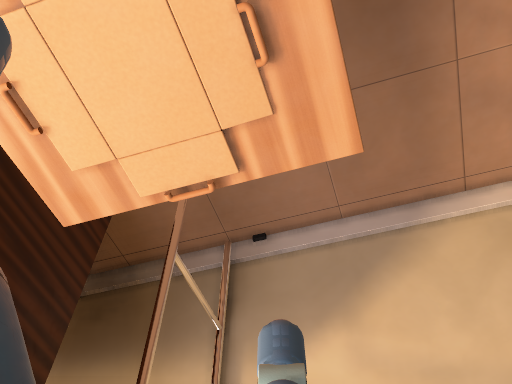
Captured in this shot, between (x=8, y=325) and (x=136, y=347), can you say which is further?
(x=136, y=347)

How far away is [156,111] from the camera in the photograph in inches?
19.72

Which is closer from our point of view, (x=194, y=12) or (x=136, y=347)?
(x=194, y=12)

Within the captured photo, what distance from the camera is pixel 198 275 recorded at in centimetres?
169.1

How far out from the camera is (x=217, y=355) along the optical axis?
1.36m

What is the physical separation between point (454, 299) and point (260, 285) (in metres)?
0.60

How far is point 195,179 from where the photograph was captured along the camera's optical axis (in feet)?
1.82

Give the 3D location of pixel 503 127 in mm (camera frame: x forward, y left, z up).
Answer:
(1419, -753, 196)

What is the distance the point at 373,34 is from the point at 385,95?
18.9 cm

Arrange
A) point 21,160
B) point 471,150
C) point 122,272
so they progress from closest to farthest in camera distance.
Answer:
point 21,160
point 471,150
point 122,272

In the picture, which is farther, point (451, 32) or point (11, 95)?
point (451, 32)

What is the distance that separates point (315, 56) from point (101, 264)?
1.57 metres

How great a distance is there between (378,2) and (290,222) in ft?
2.58

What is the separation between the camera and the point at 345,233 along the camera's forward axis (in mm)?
1592

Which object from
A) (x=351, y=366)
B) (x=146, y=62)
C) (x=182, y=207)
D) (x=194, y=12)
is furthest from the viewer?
(x=182, y=207)

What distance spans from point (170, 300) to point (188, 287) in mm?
76

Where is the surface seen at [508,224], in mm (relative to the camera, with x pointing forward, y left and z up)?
(1431, -775, -100)

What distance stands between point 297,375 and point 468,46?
4.347 ft

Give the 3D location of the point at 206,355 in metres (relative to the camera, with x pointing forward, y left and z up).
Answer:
(1.411, 0.150, -0.495)

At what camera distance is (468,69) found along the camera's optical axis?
130.7cm

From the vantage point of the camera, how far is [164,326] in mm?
1554

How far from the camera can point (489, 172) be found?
1.52 meters

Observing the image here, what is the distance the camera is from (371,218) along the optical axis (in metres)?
1.61
